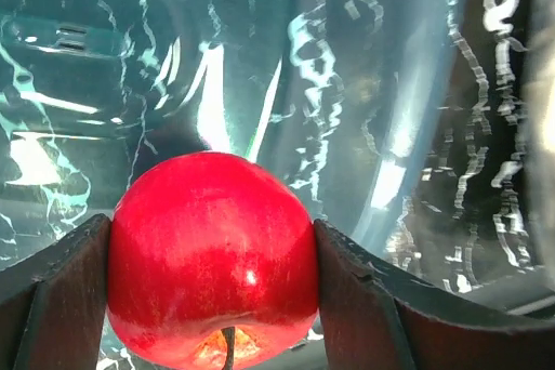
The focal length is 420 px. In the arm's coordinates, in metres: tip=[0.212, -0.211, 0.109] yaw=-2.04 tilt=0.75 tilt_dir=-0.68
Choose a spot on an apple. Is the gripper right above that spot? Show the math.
Apple: at (212, 247)
Going straight down, the gripper lands at: (216, 229)
Offset right in the picture ≈ -0.007 m
Offset up in the picture ≈ 0.002 m
Picture right, in the arm's axes = (cos(yaw), sin(yaw)) = (cos(-2.04), sin(-2.04)) = (-0.452, -0.892)
Picture up, in the arm's axes = (-sin(yaw), cos(yaw)) = (0.892, -0.452)
Move = offset right × picture right + offset up × picture up = -0.007 × (-0.452, -0.892) + 0.002 × (0.892, -0.452) = (0.005, 0.005) m
New position = tip + move = (0.212, -0.211) + (0.005, 0.005) = (0.217, -0.206) m
Distance to move = √(0.005² + 0.005²) = 0.007 m
Lined up (within 0.02 m)? 0.007 < 0.02, so yes
